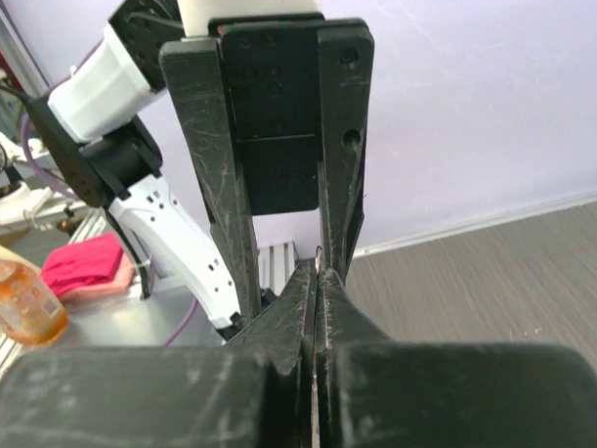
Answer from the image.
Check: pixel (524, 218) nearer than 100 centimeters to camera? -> yes
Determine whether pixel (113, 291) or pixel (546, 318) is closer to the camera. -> Of pixel (113, 291) and pixel (546, 318), the camera is closer to pixel (546, 318).
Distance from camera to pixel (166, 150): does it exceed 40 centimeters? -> yes
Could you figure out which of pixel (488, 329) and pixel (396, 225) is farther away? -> Depth comparison of pixel (488, 329) and pixel (396, 225): the farther is pixel (396, 225).
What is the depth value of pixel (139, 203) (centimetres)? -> Along the camera's viewing axis, pixel (139, 203) is 47.7 centimeters out.
